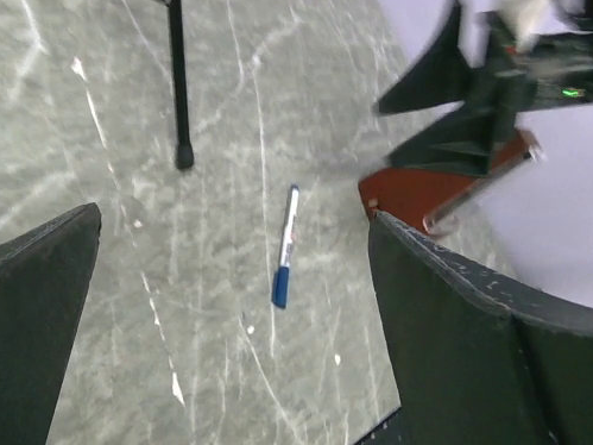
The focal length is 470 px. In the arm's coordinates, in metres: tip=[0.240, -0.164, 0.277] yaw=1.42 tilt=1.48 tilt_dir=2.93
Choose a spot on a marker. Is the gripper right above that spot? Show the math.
Marker: pixel (286, 239)
Going straight down, the gripper lands at: (46, 350)
Error right in the image: about 0.215 m
Error up in the image: about 0.137 m
Image right, in the arm's axes = (cos(yaw), sin(yaw)) = (cos(1.42), sin(1.42)) = (0.150, 0.989)
Image up, in the arm's axes = (-sin(yaw), cos(yaw)) = (-0.989, 0.150)
Move = error right * image right + error up * image up = 0.215 * (0.150, 0.989) + 0.137 * (-0.989, 0.150) = (-0.103, 0.233) m
Goal = tip + move = (0.240, -0.164) + (-0.103, 0.233) = (0.137, 0.069) m
Distance to move = sqrt((-0.103)^2 + 0.233^2) = 0.255 m
Lined up (within 0.02 m)? 0.255 >= 0.02, so no
